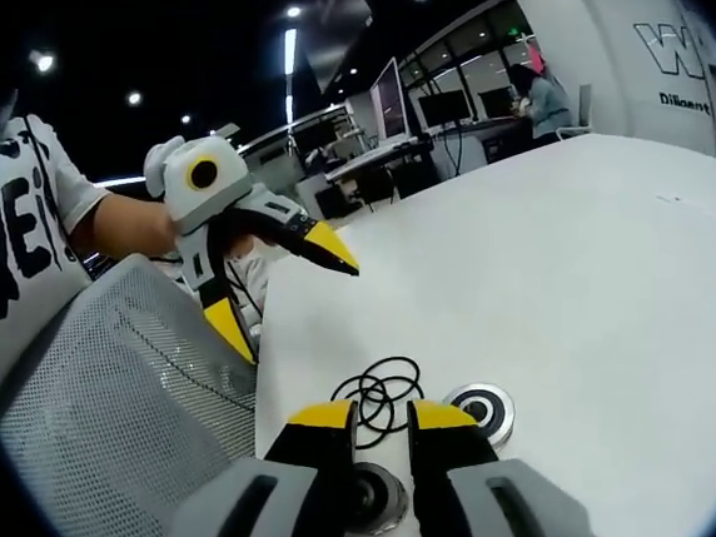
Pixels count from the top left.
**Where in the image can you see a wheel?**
(367, 496)

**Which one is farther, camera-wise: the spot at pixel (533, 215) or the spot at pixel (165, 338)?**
the spot at pixel (533, 215)

